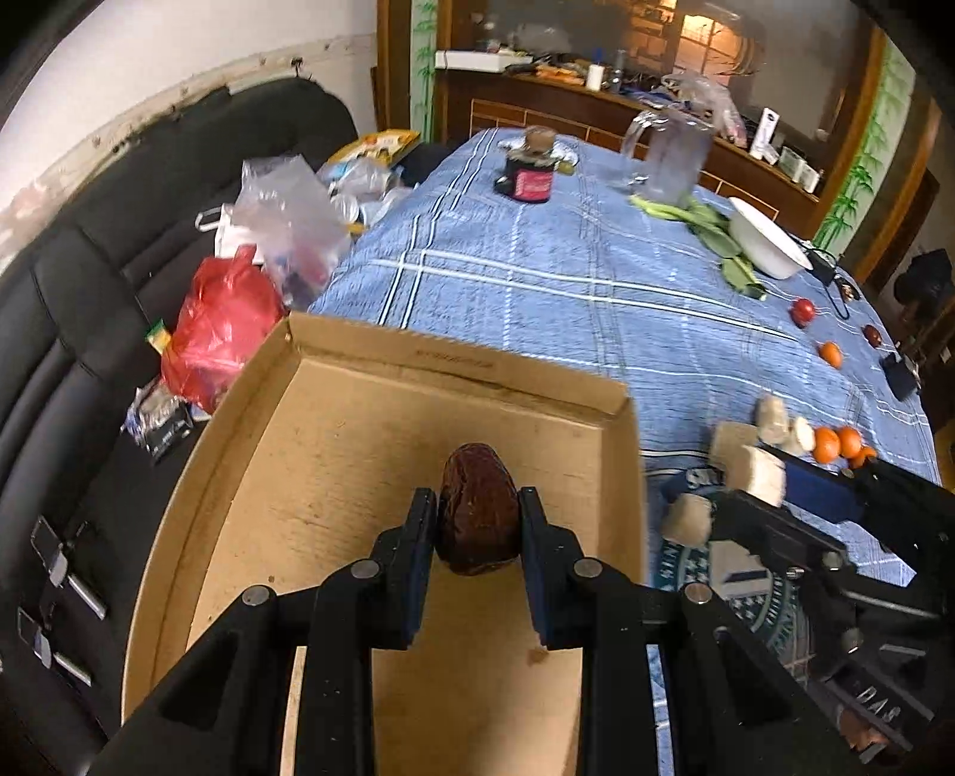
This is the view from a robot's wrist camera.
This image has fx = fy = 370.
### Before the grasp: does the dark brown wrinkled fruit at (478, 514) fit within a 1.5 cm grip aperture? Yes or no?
No

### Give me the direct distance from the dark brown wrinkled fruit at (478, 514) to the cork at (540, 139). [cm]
Somewhere around 37.4 cm.

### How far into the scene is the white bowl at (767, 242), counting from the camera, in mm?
That's 316 mm.

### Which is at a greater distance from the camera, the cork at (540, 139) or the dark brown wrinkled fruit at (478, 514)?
That would be the cork.

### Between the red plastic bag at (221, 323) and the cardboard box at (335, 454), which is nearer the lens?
The cardboard box, I think.

